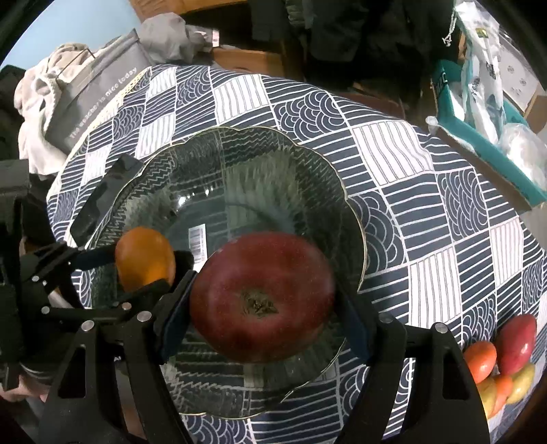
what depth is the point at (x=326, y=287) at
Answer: about 8.6cm
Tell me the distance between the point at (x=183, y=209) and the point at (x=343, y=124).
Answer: about 19.6cm
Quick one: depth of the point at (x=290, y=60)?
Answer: about 55.3cm
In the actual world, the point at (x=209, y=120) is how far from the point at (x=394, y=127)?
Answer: about 22.9cm
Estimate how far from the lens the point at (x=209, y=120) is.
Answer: about 25.6cm
